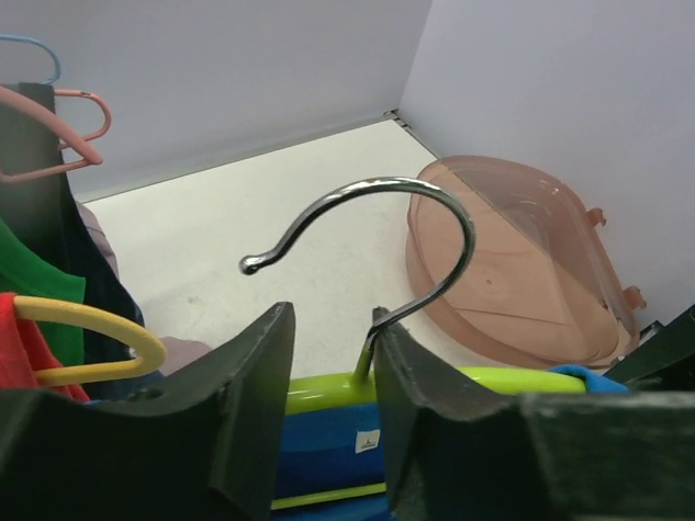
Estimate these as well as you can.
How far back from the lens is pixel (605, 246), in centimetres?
Estimated at 80.2 cm.

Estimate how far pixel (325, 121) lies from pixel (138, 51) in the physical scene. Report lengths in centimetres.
About 44.1 cm apart.

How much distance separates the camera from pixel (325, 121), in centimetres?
Close to 99.4 cm.

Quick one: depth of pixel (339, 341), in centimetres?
64.0 cm.

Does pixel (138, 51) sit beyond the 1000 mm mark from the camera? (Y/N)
N

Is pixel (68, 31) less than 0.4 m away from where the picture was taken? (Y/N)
N

